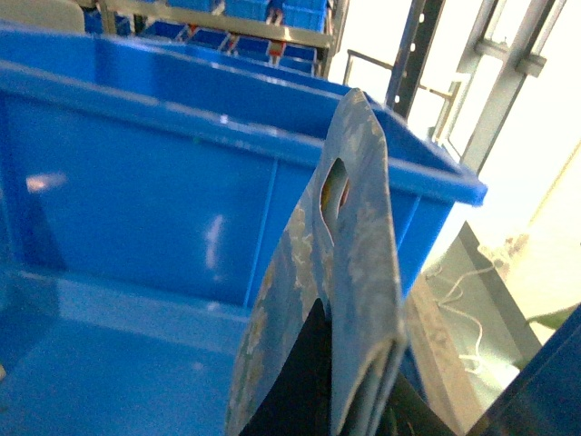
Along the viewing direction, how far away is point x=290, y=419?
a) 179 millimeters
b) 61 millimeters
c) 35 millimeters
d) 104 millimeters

b

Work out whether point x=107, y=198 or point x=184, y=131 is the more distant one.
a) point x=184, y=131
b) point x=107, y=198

b

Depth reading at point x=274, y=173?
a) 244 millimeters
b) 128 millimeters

a

